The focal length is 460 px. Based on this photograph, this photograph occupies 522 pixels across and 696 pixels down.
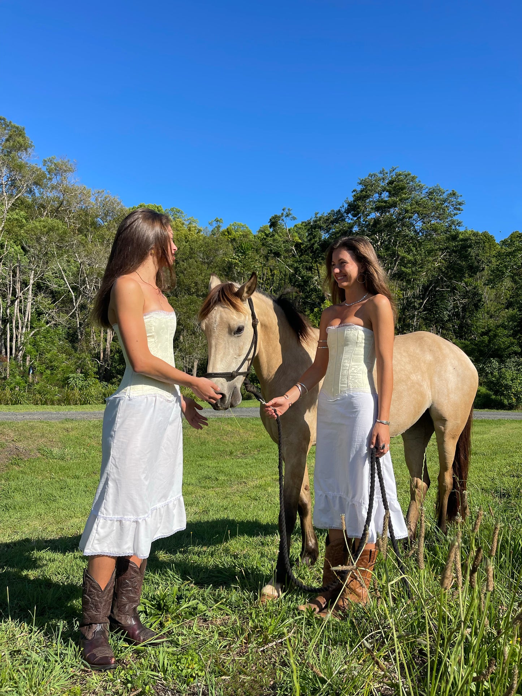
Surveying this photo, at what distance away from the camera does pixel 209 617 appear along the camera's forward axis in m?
2.79

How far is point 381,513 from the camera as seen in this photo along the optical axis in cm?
267

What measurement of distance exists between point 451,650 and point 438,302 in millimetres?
27742

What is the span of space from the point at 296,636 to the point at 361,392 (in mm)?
1359

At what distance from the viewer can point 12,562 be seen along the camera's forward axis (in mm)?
3908

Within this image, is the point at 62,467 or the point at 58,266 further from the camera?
the point at 58,266

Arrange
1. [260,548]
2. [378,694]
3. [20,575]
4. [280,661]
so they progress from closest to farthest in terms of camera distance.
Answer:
[378,694] → [280,661] → [20,575] → [260,548]

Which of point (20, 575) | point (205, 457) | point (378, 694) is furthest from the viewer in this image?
point (205, 457)

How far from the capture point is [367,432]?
2.62m

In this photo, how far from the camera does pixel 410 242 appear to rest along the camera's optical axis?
27359mm

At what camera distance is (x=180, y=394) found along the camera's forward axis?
2.75 meters

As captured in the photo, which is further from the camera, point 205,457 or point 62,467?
point 205,457

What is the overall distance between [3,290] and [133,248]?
98.0 ft

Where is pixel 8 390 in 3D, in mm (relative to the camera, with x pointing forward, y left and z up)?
(16844, 9310, -1585)

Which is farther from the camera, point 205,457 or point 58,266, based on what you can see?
point 58,266

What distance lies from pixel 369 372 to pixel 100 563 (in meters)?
1.81

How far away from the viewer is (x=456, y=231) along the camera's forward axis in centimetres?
2753

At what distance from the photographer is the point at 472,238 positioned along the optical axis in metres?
27.1

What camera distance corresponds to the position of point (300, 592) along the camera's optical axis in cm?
312

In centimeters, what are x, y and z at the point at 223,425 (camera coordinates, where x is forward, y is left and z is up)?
(1221, 101, -208)

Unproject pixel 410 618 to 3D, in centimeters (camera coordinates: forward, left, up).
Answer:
(224, -74, -133)

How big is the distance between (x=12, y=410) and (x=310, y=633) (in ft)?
43.7

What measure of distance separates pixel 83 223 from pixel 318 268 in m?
19.0
